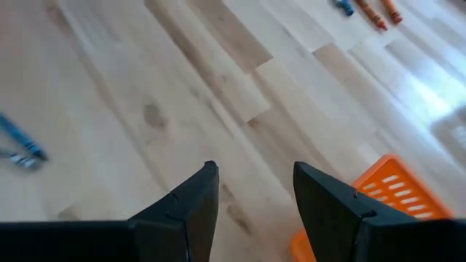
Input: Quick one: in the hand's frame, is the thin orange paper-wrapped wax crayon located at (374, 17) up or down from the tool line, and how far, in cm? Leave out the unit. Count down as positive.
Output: -8.8
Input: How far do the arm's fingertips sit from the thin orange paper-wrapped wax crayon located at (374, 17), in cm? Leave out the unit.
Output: 32.2
